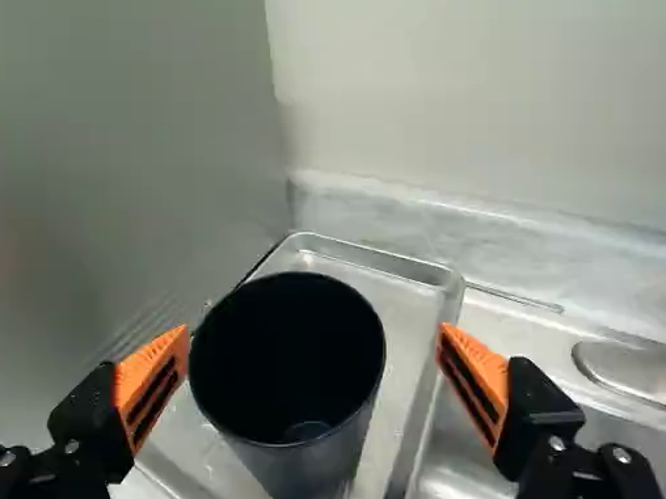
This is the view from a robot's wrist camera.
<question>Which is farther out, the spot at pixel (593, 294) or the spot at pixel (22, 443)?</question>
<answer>the spot at pixel (593, 294)</answer>
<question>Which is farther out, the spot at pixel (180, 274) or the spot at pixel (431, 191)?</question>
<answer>the spot at pixel (431, 191)</answer>
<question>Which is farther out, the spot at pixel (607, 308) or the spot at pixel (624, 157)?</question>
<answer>the spot at pixel (607, 308)</answer>
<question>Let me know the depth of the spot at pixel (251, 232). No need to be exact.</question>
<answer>roughly 14 in</answer>
